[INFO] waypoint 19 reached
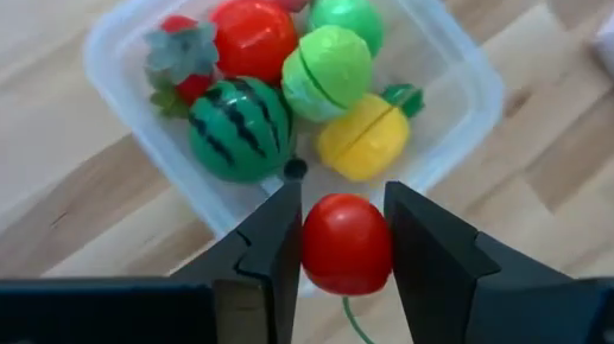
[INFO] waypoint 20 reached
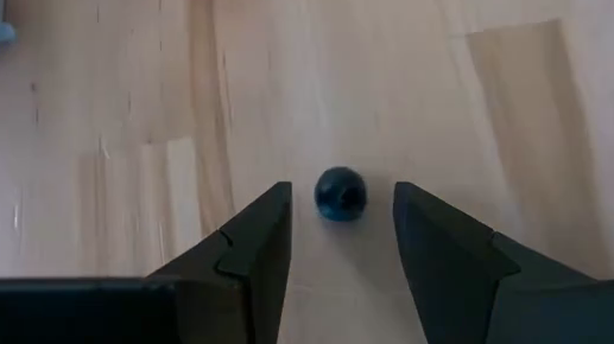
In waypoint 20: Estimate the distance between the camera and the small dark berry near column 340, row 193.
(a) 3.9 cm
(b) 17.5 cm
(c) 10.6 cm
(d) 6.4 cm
(c)
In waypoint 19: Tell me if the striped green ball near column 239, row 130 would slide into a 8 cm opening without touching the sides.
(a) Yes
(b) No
(a)
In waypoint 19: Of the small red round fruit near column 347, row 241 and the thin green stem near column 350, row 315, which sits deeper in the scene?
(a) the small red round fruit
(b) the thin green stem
(b)
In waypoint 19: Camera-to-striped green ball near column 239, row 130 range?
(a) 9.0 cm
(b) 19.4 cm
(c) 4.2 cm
(b)
